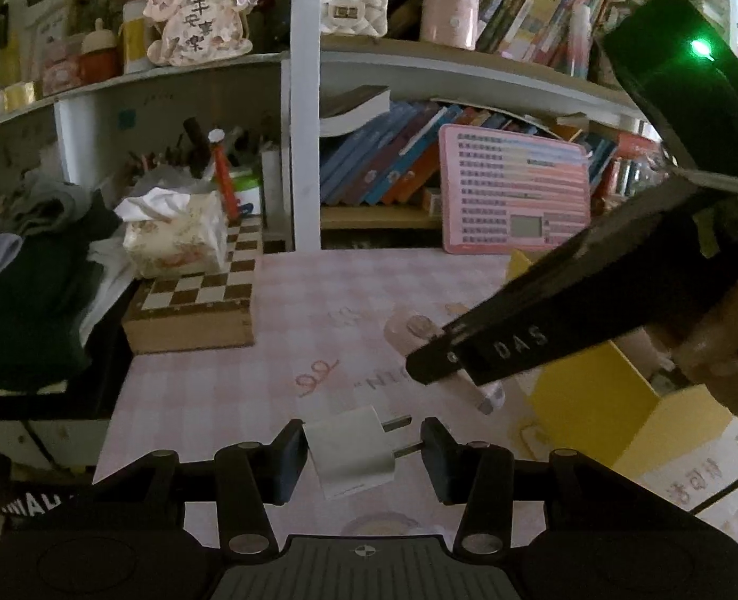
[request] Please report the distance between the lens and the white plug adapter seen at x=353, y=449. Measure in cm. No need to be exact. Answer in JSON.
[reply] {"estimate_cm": 13}
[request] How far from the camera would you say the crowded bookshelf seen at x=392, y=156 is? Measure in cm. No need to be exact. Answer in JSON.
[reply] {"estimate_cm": 65}
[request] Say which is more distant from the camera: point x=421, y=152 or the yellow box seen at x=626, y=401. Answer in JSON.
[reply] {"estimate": "point x=421, y=152"}
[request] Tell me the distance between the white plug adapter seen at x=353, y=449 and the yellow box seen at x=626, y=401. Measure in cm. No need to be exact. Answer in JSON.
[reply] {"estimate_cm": 21}
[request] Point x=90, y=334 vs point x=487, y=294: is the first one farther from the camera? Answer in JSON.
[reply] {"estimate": false}
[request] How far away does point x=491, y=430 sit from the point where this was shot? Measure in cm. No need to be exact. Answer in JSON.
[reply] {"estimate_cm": 33}
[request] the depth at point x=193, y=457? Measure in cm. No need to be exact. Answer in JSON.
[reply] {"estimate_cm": 28}
